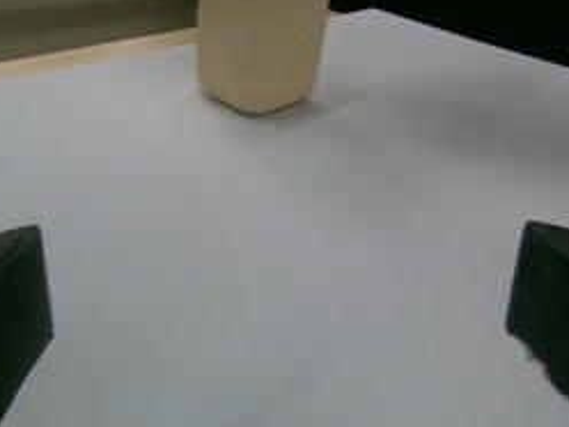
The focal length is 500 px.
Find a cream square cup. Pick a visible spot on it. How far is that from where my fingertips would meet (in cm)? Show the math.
Where the fingertips would meet: at (272, 244), depth ~ 11.4 cm
Cream square cup: at (260, 12), depth ~ 34.6 cm
Forward = object depth - fingertip depth = 34.6 - 11.4 = 23.2 cm
Right of the fingertips ~ 1.1 cm
Down from the fingertips ~ -14.6 cm
Distance = sqrt(forward**2 + right**2 + down**2) = sqrt(23.2**2 + 1.1**2 + (-14.6)**2) = 27.4 cm
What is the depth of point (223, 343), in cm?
21.7
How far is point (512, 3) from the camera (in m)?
0.872
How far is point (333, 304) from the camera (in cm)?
24.0
